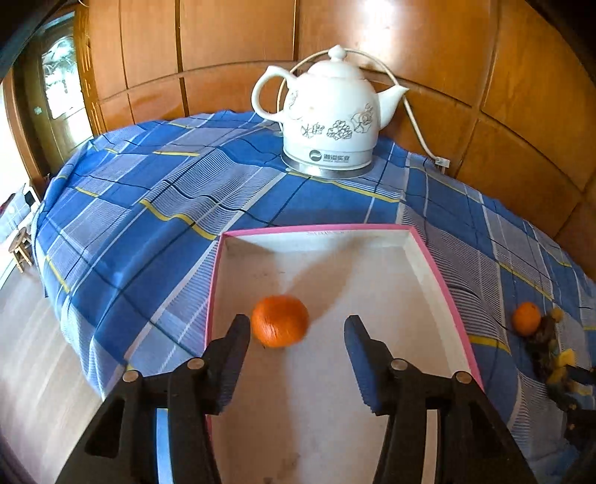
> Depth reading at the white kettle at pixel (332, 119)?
roughly 25.1 cm
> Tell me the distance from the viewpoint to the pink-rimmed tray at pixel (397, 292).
roughly 19.3 cm
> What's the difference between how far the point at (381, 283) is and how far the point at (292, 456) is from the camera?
roughly 8.9 cm
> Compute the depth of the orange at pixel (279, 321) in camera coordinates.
roughly 13.9 cm
